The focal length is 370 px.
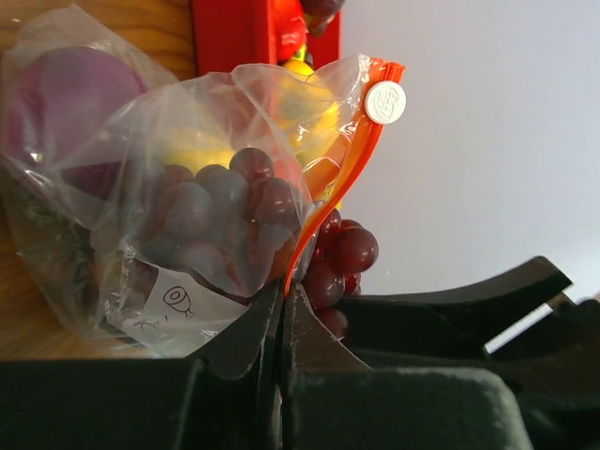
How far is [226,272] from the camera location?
138 millimetres

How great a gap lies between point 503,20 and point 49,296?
64.1 centimetres

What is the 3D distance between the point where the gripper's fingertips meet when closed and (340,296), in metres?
0.034

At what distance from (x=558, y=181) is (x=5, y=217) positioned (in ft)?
2.280

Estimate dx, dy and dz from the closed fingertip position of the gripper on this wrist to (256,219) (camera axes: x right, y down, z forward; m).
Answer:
(-0.011, -0.028, -0.007)

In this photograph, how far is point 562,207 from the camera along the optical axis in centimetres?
59.9

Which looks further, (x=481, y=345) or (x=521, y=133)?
(x=521, y=133)

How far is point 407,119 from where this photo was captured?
612 mm

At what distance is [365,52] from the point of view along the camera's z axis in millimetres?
589

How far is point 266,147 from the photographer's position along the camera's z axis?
14.6cm

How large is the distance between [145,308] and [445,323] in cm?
13.1

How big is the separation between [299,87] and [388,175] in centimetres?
52.7

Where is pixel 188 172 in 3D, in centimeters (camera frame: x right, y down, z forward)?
(-4.8, -2.2, 14.8)

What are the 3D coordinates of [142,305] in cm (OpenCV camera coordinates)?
(-6.6, 3.1, 14.6)

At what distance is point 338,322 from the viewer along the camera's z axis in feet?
0.544

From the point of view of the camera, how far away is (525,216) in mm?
621

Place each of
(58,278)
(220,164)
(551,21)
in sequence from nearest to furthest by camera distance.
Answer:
(220,164)
(58,278)
(551,21)

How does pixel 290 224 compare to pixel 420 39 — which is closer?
pixel 290 224

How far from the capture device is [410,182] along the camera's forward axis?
0.649m

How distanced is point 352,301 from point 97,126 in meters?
0.134

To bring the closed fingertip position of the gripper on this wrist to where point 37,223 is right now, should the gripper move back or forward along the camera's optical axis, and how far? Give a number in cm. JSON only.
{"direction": "forward", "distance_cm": 2.7}

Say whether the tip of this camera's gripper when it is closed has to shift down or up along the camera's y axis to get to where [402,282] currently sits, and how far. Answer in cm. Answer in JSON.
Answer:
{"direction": "down", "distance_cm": 8.4}

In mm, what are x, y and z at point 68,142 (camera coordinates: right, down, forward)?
(-98, -35, 150)

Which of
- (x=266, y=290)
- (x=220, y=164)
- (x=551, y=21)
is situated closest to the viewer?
(x=266, y=290)

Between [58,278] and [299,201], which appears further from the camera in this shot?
[58,278]

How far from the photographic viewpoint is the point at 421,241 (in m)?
0.686

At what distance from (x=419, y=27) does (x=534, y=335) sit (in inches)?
21.43
